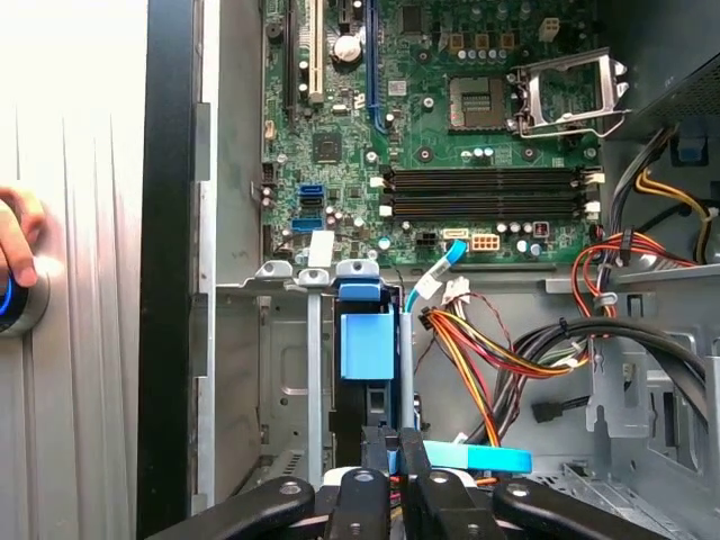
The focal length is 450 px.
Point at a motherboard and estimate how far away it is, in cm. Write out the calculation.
Position in the image: (401, 151)
Edge pixels: (263, 133), (595, 133)
Span in pixels = 595 - 263 = 332 px
Real span ≈ 23.8 cm
Depth = focal length × real span / span in pixels = 450 × 23.8 / 332 = 32.3 cm
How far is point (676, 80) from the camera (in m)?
0.246
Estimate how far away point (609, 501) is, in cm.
24.7
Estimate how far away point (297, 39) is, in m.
0.327
